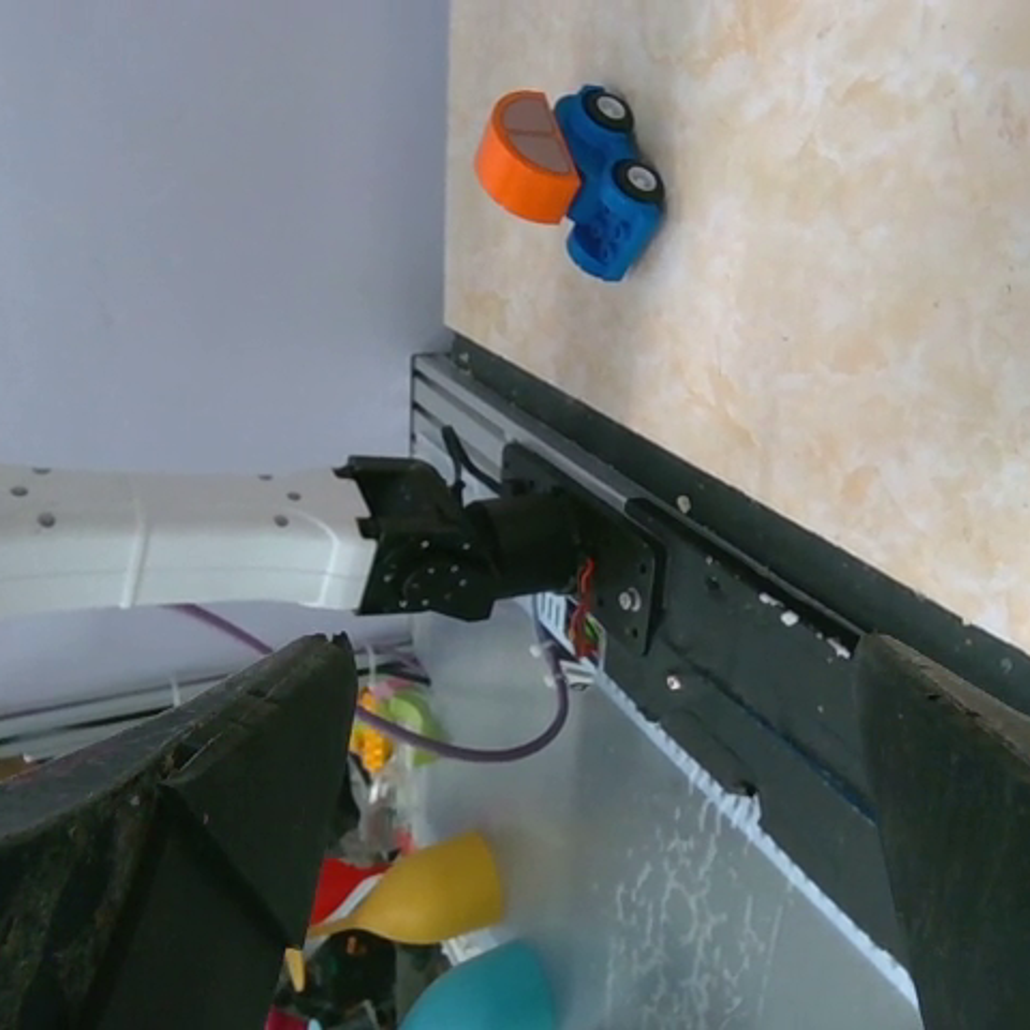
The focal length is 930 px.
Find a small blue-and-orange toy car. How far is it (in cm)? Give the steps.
Pixel: (561, 162)
Opposite edges: (498, 101), (658, 228)
Size in the image = √((658 − 498)² + (228 − 101)²) = 204 px
Physical size ≈ 10.4 cm
Distance from the camera = focal length × physical size ÷ size in the image = 930 × 10.4 ÷ 204 = 47.4 cm
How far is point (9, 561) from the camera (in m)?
0.390
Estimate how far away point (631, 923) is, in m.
0.585
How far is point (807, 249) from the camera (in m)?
0.389
